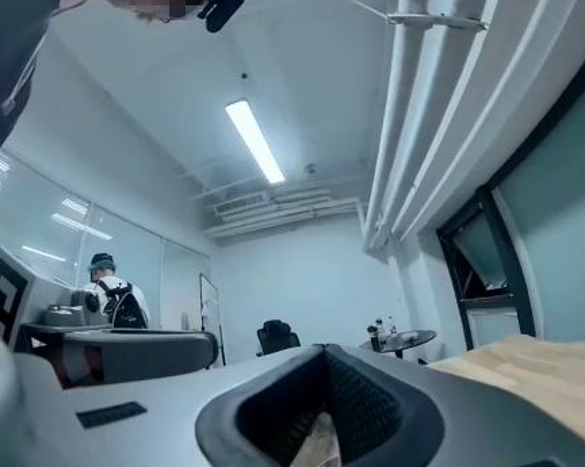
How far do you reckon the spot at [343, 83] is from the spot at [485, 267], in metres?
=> 2.474 m
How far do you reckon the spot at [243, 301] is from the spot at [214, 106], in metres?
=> 2.936 m
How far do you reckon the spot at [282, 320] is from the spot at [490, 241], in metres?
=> 2.994 m
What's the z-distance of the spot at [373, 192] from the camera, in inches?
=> 66.5 in
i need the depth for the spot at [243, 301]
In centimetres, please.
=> 344.3 cm
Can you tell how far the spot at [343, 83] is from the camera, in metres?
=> 1.916 m
